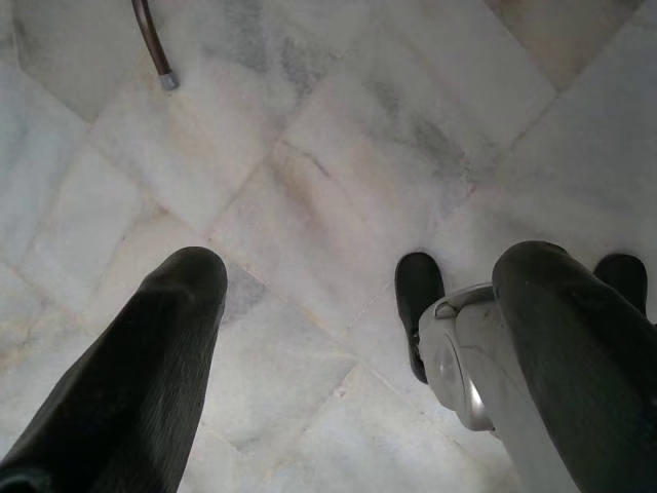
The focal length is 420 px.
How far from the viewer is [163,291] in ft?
0.249

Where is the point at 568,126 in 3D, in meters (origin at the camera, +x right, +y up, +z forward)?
(0.323, 0.164, 0.577)

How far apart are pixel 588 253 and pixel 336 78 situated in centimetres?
43.3

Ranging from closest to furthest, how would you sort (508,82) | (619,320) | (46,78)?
(619,320) < (508,82) < (46,78)

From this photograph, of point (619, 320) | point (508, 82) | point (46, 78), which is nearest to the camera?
point (619, 320)

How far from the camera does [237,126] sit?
0.626 m

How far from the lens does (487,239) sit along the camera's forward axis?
0.594 meters

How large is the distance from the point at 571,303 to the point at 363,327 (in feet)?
1.824

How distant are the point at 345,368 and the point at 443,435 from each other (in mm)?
174

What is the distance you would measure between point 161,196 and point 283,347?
297mm

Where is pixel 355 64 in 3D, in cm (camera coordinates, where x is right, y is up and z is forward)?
(3.1, 26.3, 60.6)

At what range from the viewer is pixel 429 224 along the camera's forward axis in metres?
0.601

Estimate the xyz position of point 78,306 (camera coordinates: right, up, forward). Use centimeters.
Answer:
(-41.2, -9.7, 67.3)

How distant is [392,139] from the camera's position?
60.2 cm

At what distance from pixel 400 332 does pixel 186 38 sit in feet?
1.792

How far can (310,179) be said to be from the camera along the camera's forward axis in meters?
0.617

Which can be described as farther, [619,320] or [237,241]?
[237,241]

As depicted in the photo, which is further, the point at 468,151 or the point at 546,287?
the point at 468,151

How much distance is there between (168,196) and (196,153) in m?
0.079

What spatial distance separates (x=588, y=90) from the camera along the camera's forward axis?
0.574 metres

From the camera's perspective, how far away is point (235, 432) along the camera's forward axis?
65.4 cm

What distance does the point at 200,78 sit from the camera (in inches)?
24.87
